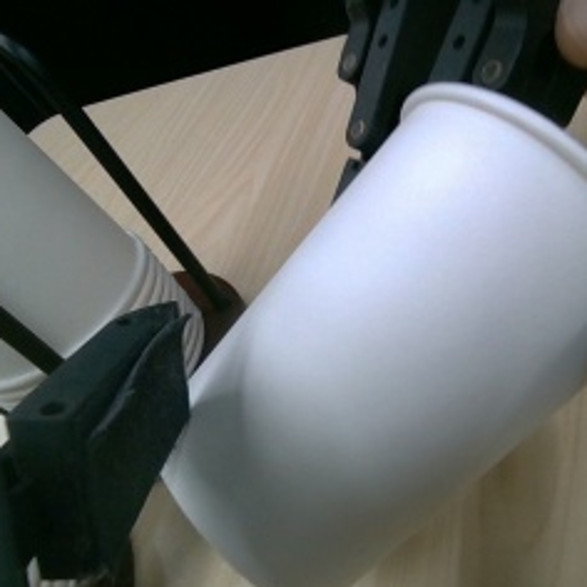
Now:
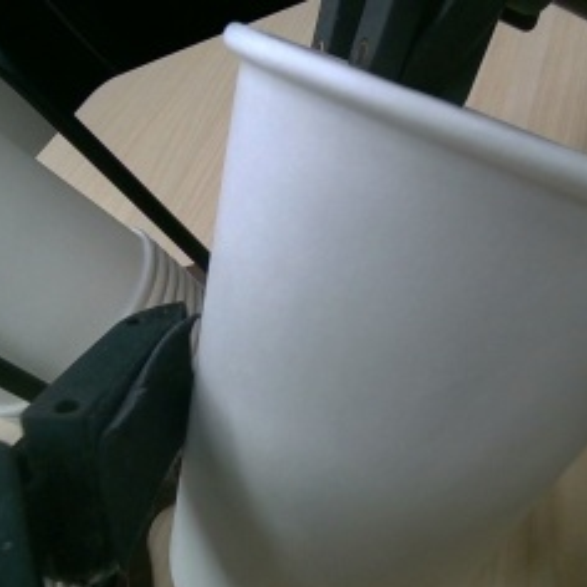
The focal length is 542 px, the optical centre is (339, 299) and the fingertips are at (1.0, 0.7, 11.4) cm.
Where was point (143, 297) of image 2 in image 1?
[131, 299]
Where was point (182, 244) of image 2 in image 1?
[174, 250]
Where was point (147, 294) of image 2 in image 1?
[136, 297]
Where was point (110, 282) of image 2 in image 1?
[103, 281]
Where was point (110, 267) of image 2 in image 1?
[104, 267]
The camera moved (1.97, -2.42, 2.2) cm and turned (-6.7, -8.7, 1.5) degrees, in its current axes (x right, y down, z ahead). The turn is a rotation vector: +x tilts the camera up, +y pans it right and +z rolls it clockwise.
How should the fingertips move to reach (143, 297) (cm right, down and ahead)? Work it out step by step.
Match in image 1: (131, 299)
Lens distortion: small
Corrected for the turn = (131, 299) rotated by (6.7, 8.7, -1.5) degrees = (219, 241)
Parallax in x = 219 - 143 = 76 px
Pixels from centre = 219 - 339 = -120 px
Depth = (focal length × move right - pixels from centre × move ahead) / parallax = (542 × 1.97 - (-120) × 2.2) / 76 = (1067.74 - (-264)) / 76 = 1331.74 / 76 = 17.5 cm
Right of the camera = (x - centre x) × depth / focal length = (143 - 339) × 17.5 / 542 = -6.3 cm
Down from the camera = (y - centre y) × depth / focal length = (297 - 299) × 17.5 / 542 = -0.1 cm
Offset = (right, down, depth) - fingertips = (-6.3, -0.1, 17.5) - (1.0, 0.7, 11.4) = (-7.3, -0.8, 6.1) cm
Between the fingers? no
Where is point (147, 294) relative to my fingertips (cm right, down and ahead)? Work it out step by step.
Match in image 1: (136, 297)
Lens distortion: small
Corrected for the turn = (136, 297) rotated by (6.7, 8.7, -1.5) degrees = (224, 239)
Parallax in x = 224 - 147 = 77 px
Pixels from centre = 224 - 339 = -115 px
Depth = (focal length × move right - pixels from centre × move ahead) / parallax = (542 × 1.97 - (-115) × 2.2) / 77 = (1067.74 - (-253)) / 77 = 1320.74 / 77 = 17.2 cm
Right of the camera = (x - centre x) × depth / focal length = (147 - 339) × 17.2 / 542 = -6.1 cm
Down from the camera = (y - centre y) × depth / focal length = (294 - 299) × 17.2 / 542 = -0.2 cm
Offset = (right, down, depth) - fingertips = (-6.1, -0.2, 17.2) - (1.0, 0.7, 11.4) = (-7.1, -0.9, 5.8) cm
Between the fingers? no
